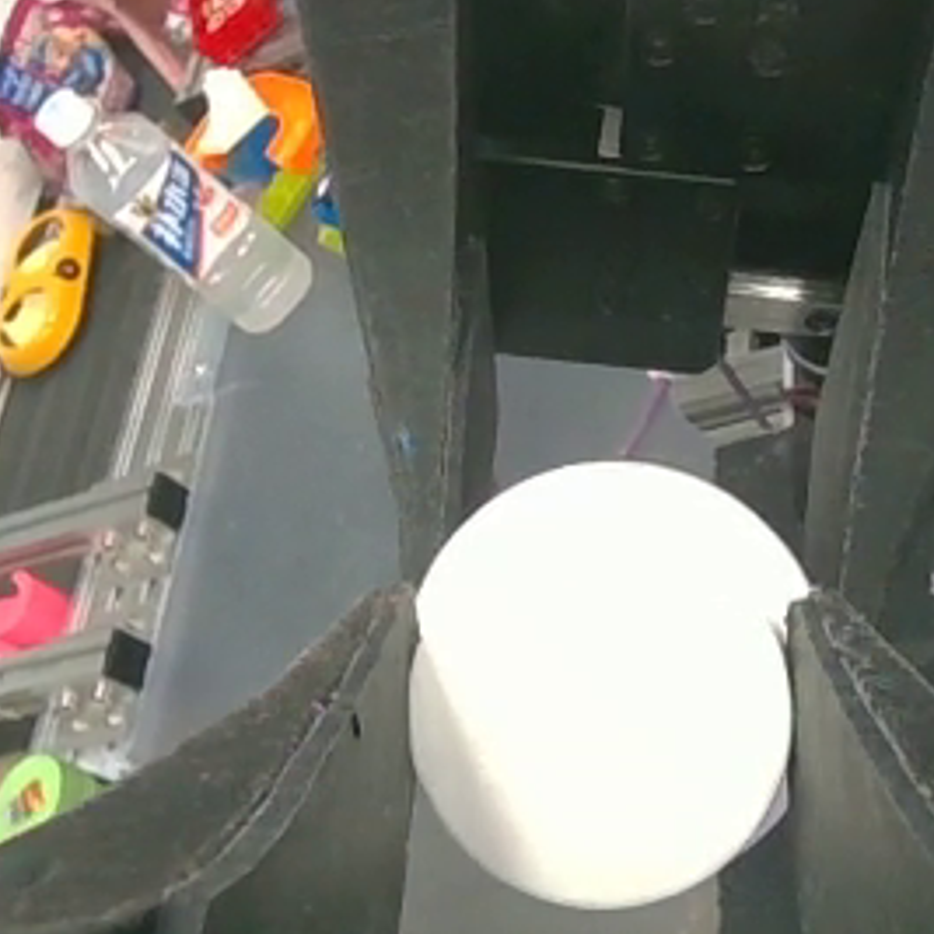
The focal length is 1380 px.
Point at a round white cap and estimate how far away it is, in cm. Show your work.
Position in the image: (599, 680)
Endpoints: (580, 907), (627, 462)
Span in pixels = √((627 - 580)² + (907 - 462)²) = 447 px
Physical span ≈ 5.0 cm
Depth = focal length × physical span / span in pixels = 1380 × 5.0 / 447 = 15.4 cm
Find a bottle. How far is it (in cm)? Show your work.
Position in the image: (134, 176)
Endpoints: (44, 101), (289, 311)
Span in pixels = √((289 - 44)² + (311 - 101)²) = 323 px
Physical span ≈ 19.8 cm
Depth = focal length × physical span / span in pixels = 1380 × 19.8 / 323 = 84.6 cm
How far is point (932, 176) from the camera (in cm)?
17.3
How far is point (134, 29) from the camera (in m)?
1.470
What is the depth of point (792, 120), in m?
0.193
